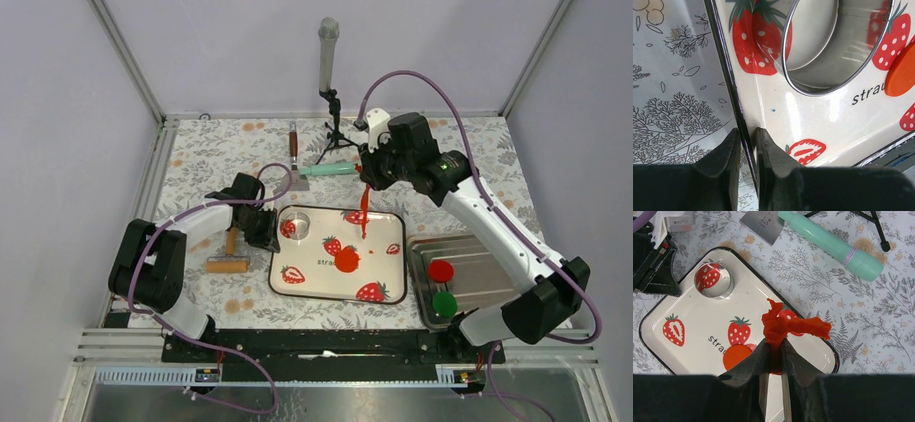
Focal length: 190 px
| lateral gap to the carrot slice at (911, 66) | right by 6.7 in |
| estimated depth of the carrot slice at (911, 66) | 8.0 in |
